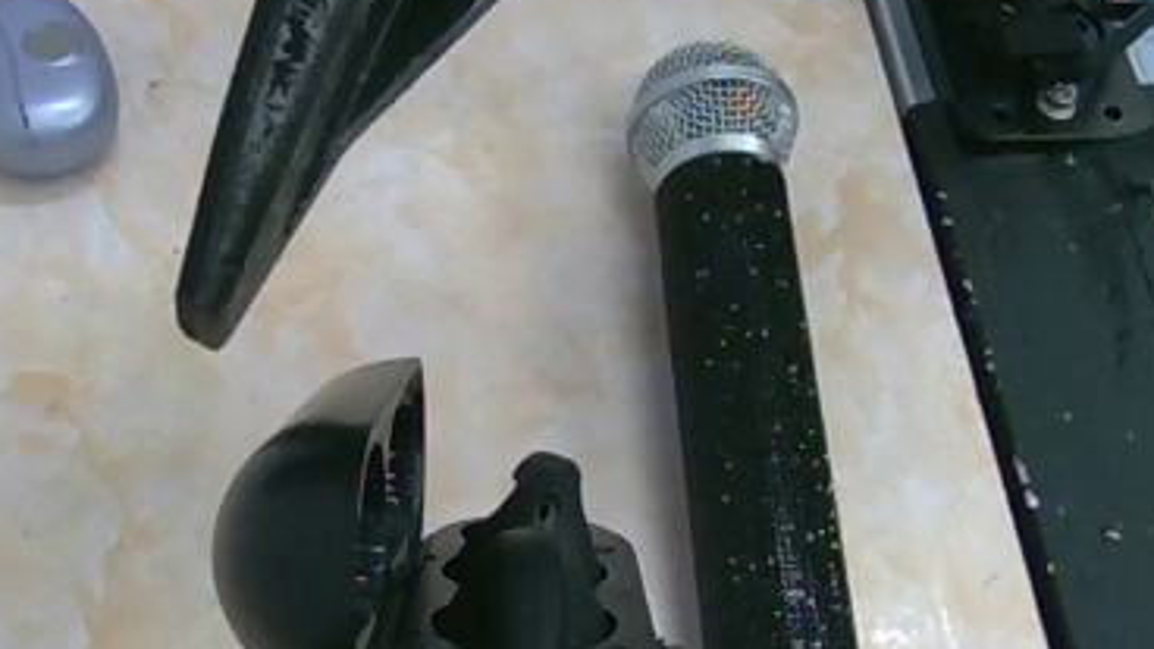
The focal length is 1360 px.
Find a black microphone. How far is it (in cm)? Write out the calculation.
Pixel: (747, 478)
Edges: (678, 437), (821, 420)
Size in the image = sqrt((821 - 678)^2 + (437 - 420)^2) = 144 px
Physical size ≈ 3.8 cm
Distance from the camera = focal length * physical size / size in the image = 1360 * 3.8 / 144 = 35.9 cm
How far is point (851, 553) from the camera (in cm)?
38.6
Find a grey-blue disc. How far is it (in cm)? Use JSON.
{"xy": [29, 83], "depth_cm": 39.6}
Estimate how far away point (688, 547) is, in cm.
38.0
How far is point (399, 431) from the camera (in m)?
0.136
